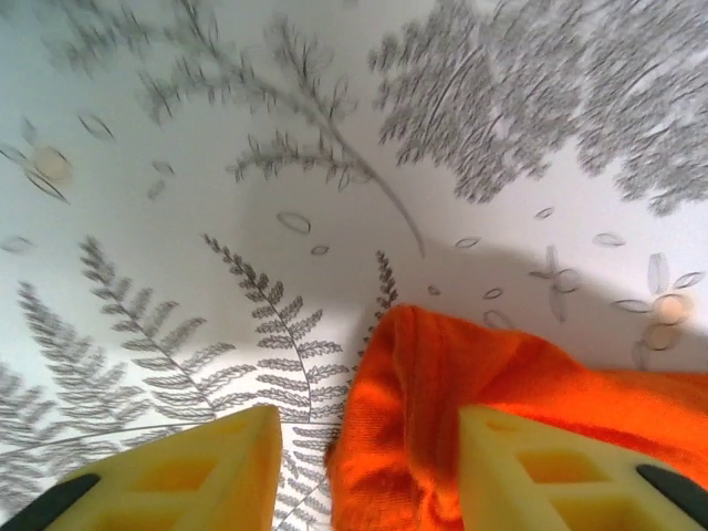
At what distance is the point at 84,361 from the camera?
110mm

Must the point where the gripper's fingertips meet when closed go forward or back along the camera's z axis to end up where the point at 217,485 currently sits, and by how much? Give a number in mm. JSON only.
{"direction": "back", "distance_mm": 33}

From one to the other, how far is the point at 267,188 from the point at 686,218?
110 millimetres

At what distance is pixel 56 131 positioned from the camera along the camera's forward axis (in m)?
0.10

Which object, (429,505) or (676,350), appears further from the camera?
(676,350)

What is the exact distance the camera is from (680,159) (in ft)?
0.36

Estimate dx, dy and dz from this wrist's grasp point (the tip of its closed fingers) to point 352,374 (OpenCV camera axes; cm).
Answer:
(-0.3, -0.5, 2.1)

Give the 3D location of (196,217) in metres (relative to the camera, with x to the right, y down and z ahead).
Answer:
(-0.040, -0.012, 0.106)

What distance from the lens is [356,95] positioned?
10.3 centimetres

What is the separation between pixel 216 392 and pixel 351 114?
0.08m

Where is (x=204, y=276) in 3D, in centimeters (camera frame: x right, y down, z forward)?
(-3.9, 0.2, 10.8)

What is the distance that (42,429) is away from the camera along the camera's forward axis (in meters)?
0.11

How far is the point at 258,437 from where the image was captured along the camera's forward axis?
7.6 cm

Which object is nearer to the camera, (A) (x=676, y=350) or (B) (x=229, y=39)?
(B) (x=229, y=39)

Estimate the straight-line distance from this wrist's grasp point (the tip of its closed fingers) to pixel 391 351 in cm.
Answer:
2.0

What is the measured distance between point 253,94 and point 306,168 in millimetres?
21

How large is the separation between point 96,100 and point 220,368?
72mm

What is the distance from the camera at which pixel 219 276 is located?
0.356 feet

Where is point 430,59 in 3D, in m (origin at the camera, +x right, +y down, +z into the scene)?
(0.017, -0.050, 0.103)

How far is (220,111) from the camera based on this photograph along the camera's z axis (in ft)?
0.33

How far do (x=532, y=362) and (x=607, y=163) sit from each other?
0.179 ft

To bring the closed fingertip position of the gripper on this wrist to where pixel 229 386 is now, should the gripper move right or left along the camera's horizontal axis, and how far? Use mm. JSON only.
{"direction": "left", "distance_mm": 36}

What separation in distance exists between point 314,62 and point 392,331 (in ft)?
0.22

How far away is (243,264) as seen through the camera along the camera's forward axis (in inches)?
4.27
